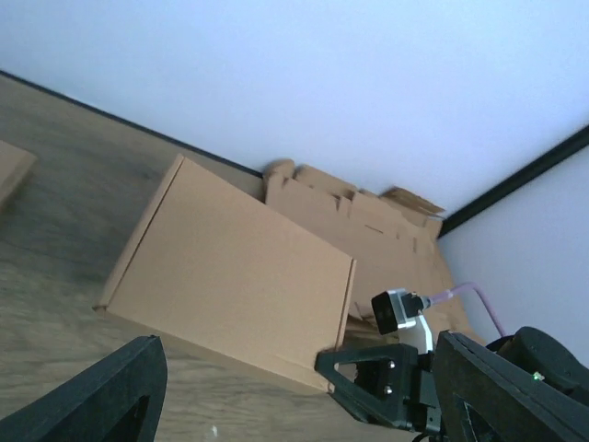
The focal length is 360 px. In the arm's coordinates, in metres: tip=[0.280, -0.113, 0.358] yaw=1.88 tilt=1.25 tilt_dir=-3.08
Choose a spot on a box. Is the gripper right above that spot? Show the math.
Box: at (240, 289)
Going straight down, the gripper lands: below the image
Gap right in the image ~ 0.055 m
Gap up in the image ~ 0.121 m
Image right, in the arm's axes = (cos(yaw), sin(yaw)) = (cos(1.88), sin(1.88)) = (-0.304, 0.953)
Image up, in the arm's axes = (-sin(yaw), cos(yaw)) = (-0.953, -0.304)
Move = gap right * image right + gap up * image up = 0.055 * (-0.304, 0.953) + 0.121 * (-0.953, -0.304) = (-0.132, 0.016) m
Goal = tip + move = (0.280, -0.113) + (-0.132, 0.016) = (0.148, -0.097) m
Length of the move = sqrt((-0.132)**2 + 0.016**2) = 0.133 m
Lined up (within 0.02 m)? 0.133 >= 0.02, so no
